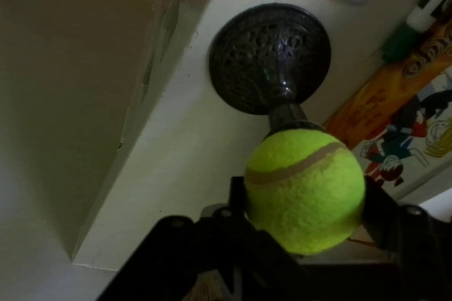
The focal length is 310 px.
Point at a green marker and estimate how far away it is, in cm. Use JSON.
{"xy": [407, 37], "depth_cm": 21.8}
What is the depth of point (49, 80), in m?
0.624
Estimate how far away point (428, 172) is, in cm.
18.5
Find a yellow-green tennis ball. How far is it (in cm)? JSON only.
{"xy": [305, 192], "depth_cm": 13.3}
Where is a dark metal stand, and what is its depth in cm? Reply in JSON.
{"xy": [265, 58], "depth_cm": 21.4}
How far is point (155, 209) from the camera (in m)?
0.370
